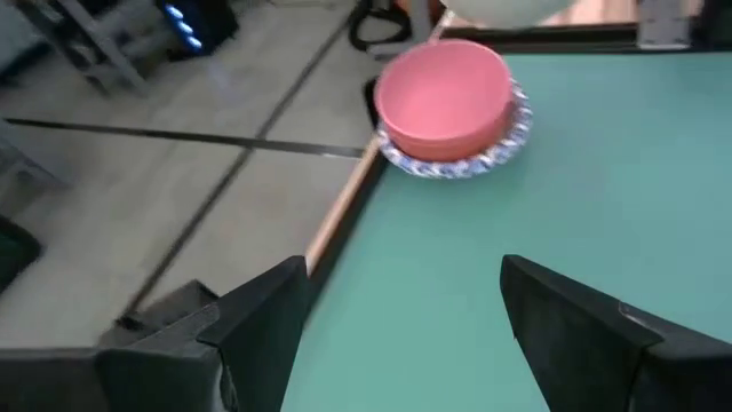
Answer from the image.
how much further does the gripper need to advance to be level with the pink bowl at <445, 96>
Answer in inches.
Close to 14.8 in.

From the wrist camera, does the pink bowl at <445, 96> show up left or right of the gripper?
From what I can see, right.

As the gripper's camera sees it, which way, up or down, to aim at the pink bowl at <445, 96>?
I'd say up.

